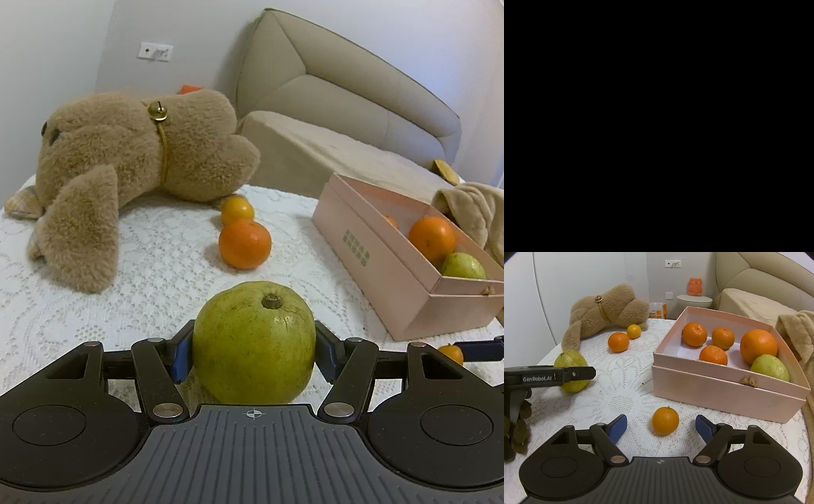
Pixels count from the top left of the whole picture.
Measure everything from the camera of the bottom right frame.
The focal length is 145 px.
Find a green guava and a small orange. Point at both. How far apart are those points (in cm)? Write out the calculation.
Green guava: at (770, 367), depth ≈ 14.9 cm
Small orange: at (665, 420), depth ≈ 13.8 cm
Offset in the image plane ≈ 15.2 cm
Depth offset = 14.9 − 13.8 = 1.1 cm
Straight-line distance = √(offset in the image plane² + depth offset²) = √(15.2² + 1.1²) = 15.2 cm
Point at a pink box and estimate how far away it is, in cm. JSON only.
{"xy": [726, 395], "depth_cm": 14.7}
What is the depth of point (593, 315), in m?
0.286
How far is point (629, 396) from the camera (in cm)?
19.4
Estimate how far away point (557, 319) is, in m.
0.488
